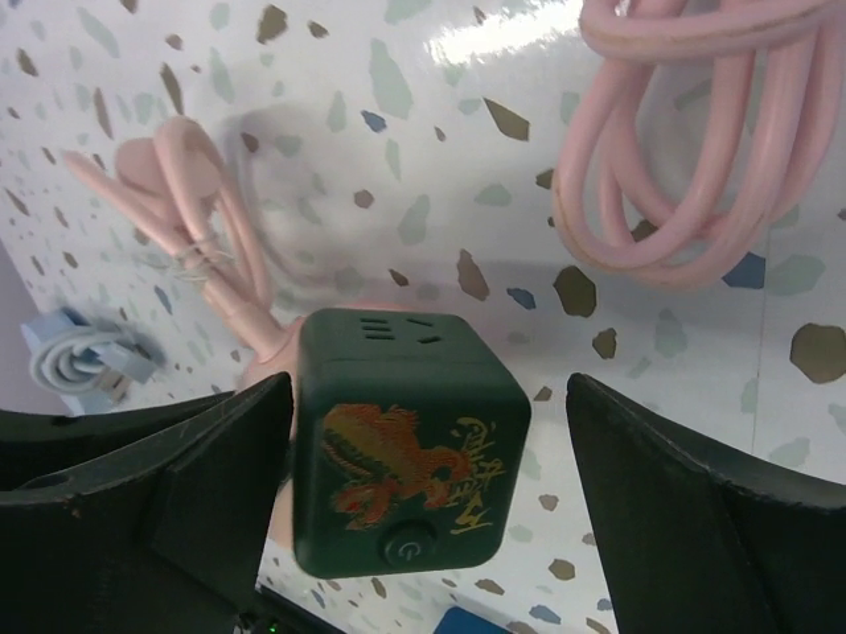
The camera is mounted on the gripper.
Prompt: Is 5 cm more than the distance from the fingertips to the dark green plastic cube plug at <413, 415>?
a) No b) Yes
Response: b

